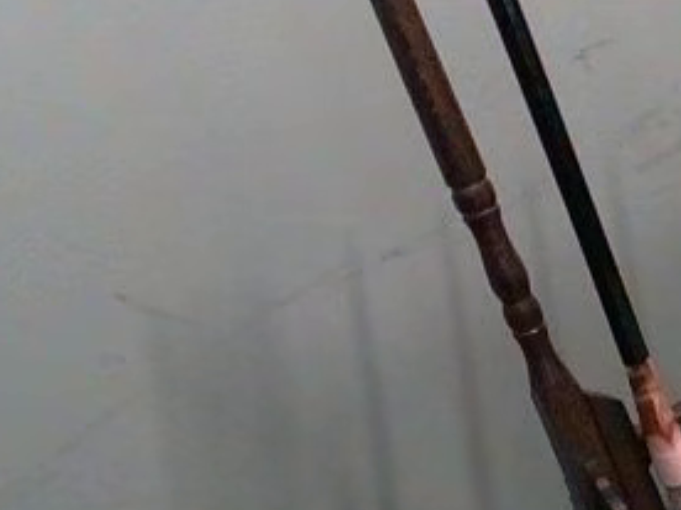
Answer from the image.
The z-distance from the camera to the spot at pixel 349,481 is 39.3 cm.
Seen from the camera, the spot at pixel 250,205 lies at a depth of 37.6 cm.
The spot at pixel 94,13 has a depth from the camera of 34.2 cm.
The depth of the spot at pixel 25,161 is 35.0 cm.
